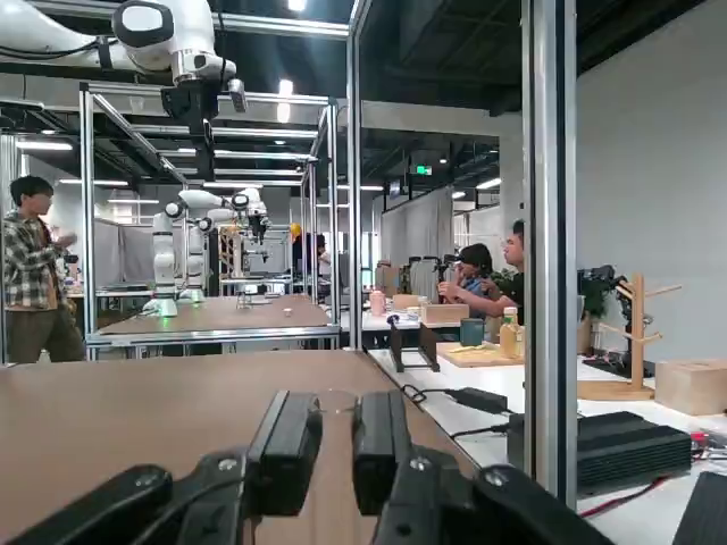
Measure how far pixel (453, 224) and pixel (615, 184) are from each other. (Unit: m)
2.25 meters
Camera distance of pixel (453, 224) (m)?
6.11 meters
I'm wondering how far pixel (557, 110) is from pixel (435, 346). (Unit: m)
1.02 meters
